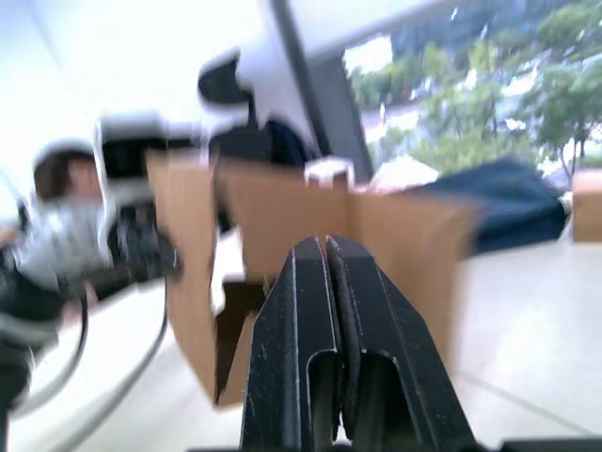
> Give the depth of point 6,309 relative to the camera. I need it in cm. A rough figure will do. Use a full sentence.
The depth of point 6,309 is 28 cm.
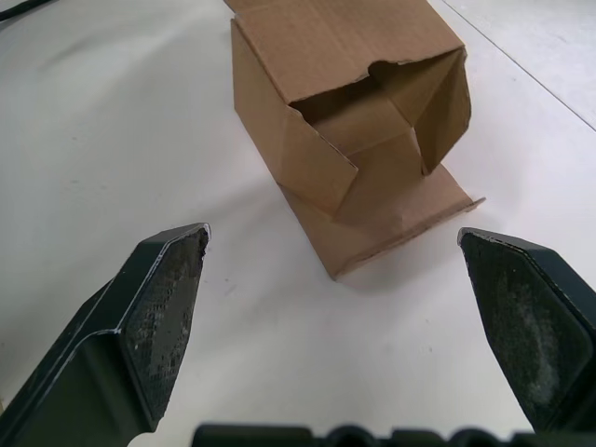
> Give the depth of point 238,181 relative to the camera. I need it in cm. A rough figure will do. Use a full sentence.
The depth of point 238,181 is 19 cm.
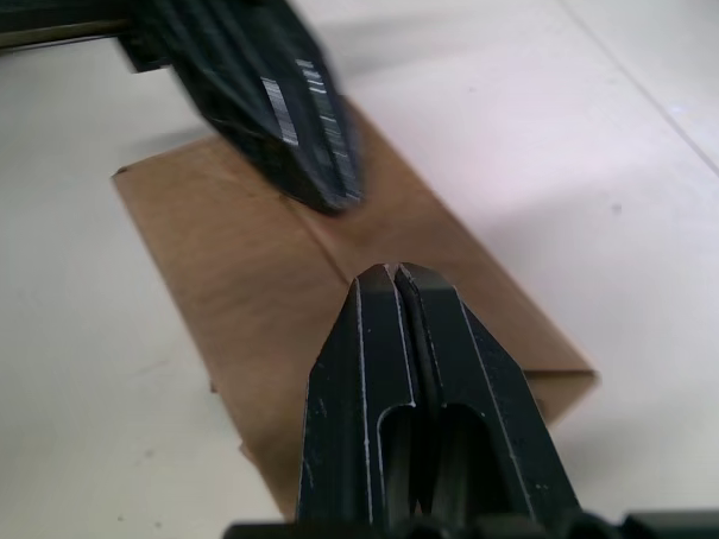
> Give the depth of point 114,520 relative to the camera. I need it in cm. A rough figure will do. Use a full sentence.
The depth of point 114,520 is 12 cm.
